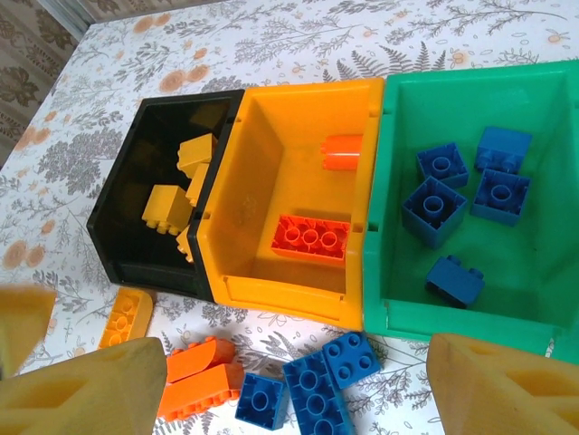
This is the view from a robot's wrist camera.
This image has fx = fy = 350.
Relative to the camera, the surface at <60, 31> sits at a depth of 67.3 centimeters.
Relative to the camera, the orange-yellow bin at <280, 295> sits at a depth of 25.8 centimeters.
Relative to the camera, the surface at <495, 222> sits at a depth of 26.4 centimeters.
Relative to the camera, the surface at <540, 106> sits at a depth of 23.8 centimeters.
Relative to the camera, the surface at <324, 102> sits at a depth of 28.8 centimeters.
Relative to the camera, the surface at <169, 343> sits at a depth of 32.1 centimeters.
